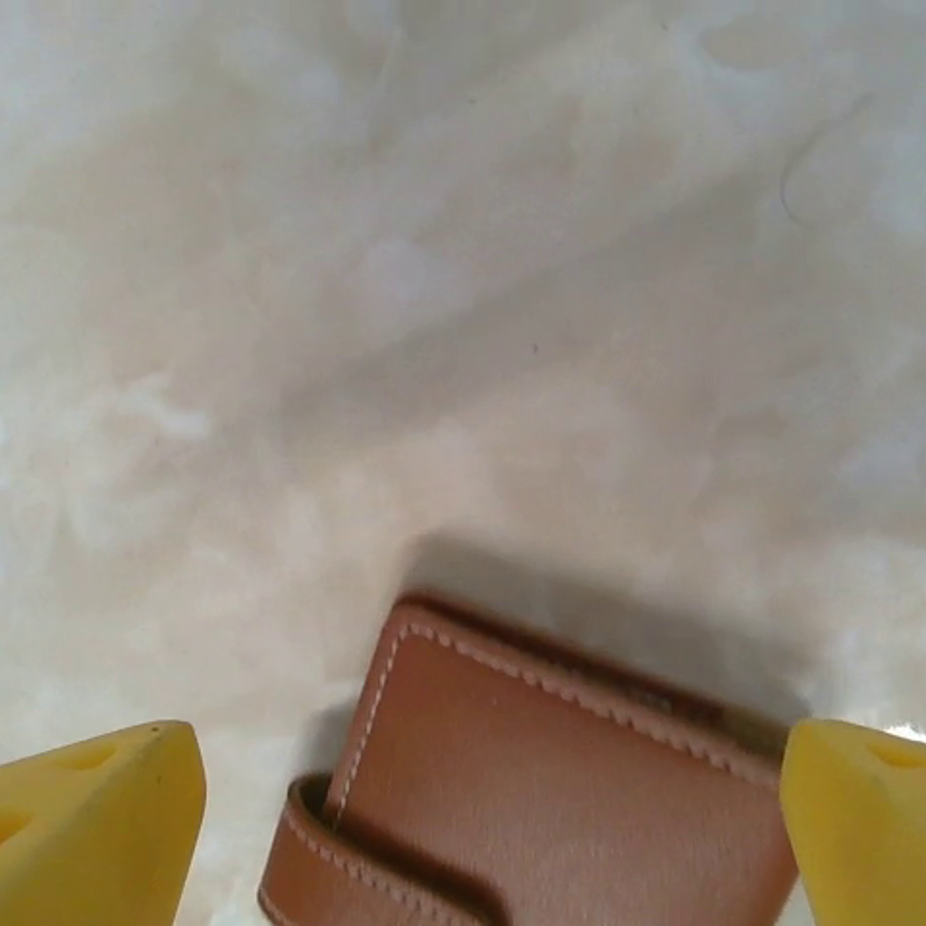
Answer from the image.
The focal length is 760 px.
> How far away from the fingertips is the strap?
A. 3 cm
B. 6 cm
B
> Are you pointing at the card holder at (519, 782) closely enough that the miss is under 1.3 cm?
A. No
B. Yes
A
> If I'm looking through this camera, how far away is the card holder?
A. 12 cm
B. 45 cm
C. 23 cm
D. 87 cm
A
